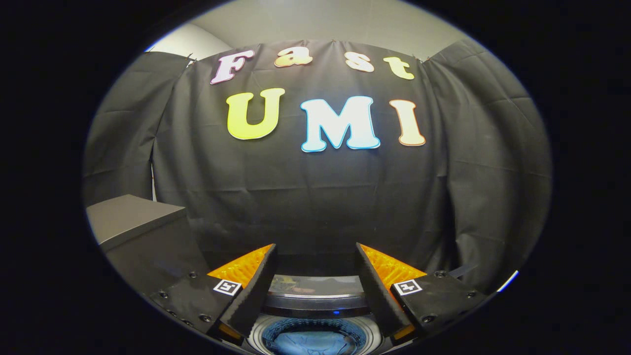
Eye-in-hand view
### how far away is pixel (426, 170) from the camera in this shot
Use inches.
25.0

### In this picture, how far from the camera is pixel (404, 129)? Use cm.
62.5

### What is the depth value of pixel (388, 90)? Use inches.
24.7

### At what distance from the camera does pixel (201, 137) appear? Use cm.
61.1

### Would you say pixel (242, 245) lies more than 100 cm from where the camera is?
nope

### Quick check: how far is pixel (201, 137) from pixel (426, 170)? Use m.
1.099

